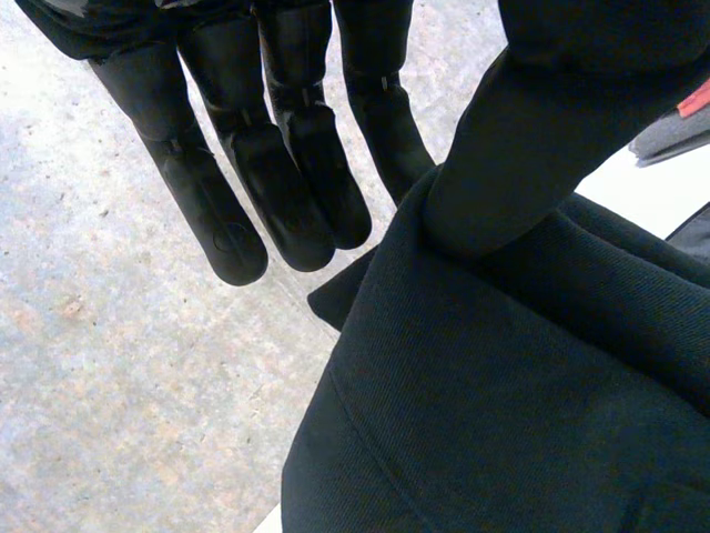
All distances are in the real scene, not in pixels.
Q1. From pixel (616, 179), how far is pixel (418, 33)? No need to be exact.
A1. ~47 cm

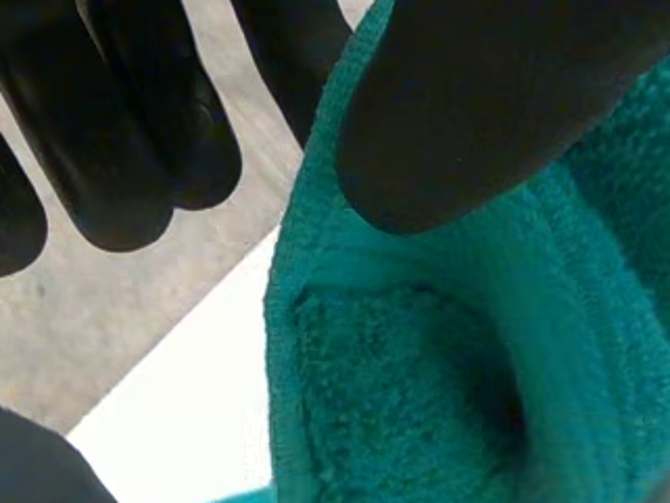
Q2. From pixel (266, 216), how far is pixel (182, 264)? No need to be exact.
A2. ~8 cm

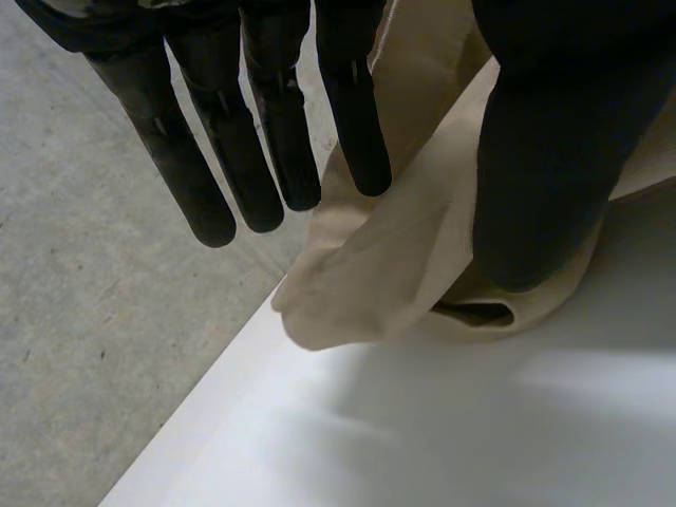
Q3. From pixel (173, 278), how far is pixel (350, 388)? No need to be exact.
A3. ~34 cm

